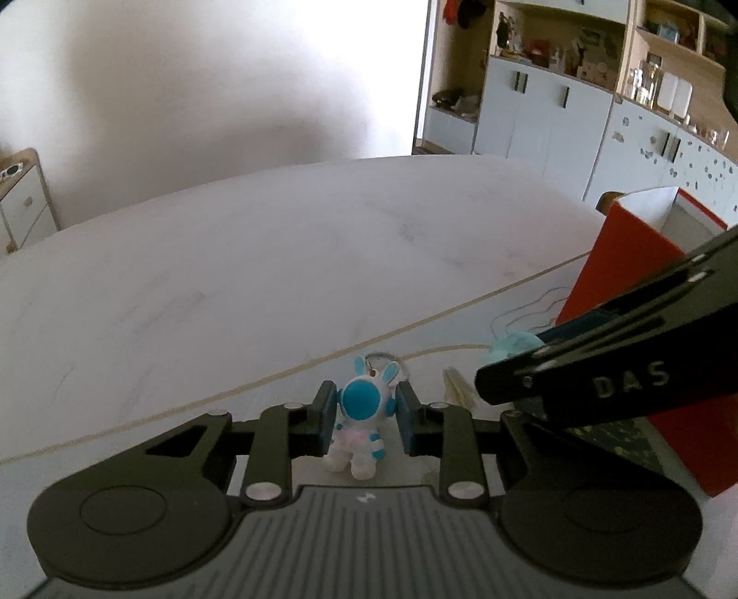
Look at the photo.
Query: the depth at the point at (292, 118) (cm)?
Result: roughly 93.8 centimeters
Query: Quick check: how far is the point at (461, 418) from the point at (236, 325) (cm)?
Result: roughly 17.3 centimeters
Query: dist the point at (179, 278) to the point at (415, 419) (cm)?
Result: roughly 23.2 centimeters
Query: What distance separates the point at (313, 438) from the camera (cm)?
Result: roughly 9.5 centimeters
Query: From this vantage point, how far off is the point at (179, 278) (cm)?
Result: roughly 25.3 centimeters
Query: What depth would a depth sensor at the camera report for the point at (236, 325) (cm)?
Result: roughly 22.3 centimeters
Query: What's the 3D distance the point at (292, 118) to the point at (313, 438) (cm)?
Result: roughly 106.6 centimeters
